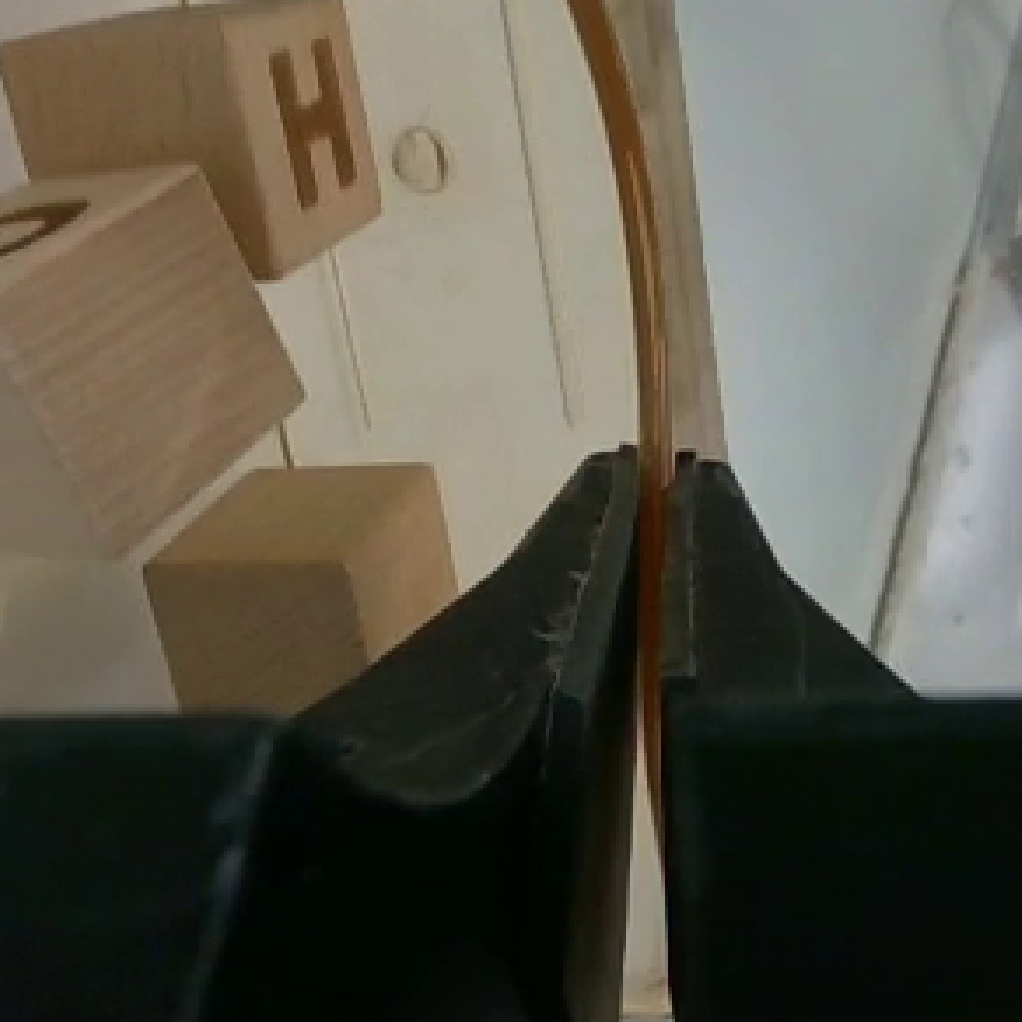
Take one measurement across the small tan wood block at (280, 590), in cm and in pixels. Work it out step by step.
Real size ≈ 3.6 cm
Edges: (159, 621), (451, 548)
Apparent size = √((451 - 159)² + (621 - 548)²) = 301 px
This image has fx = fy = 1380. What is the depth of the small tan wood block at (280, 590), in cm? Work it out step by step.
Depth = focal length · real size / apparent size = 1380 · 3.6 / 301 = 16.5 cm
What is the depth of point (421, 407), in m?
0.191
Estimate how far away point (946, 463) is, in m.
0.456
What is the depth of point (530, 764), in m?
0.070
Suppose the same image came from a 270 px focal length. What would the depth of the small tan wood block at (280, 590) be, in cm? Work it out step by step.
Depth = focal length · real size / apparent size = 270 · 3.6 / 301 = 3.2 cm
